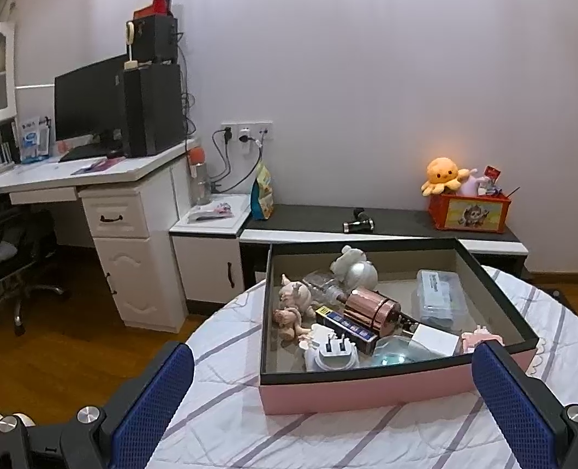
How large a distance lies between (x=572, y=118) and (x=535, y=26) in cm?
49.3

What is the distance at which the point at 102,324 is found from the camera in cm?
142.9

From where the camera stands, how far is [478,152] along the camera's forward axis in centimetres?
133.6

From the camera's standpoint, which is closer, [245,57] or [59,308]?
[245,57]

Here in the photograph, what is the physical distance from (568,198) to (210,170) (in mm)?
1851

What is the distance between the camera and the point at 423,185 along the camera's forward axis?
4.764 feet

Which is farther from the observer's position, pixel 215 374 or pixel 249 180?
pixel 249 180

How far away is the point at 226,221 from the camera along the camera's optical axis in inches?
53.36

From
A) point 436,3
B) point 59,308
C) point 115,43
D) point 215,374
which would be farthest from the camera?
point 59,308

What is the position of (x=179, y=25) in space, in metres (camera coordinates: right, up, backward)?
(-0.539, 0.969, -1.302)

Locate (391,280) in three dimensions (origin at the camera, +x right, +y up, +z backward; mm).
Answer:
(146, -66, -466)

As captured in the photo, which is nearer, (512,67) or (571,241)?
(512,67)

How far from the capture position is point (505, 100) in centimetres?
120.1

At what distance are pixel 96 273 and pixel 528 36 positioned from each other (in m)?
2.633

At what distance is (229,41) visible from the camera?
131.2 cm

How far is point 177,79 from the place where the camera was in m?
1.318

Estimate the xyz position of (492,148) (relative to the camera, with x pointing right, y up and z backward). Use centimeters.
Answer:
(92.2, 41.1, -131.1)

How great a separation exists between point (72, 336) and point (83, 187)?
0.742 meters

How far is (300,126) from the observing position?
1.438 metres

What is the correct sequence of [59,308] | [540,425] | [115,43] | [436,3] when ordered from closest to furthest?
[540,425] < [436,3] < [115,43] < [59,308]

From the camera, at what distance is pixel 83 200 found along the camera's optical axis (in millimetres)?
1136

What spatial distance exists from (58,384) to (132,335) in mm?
437

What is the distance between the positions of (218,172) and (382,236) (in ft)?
2.708
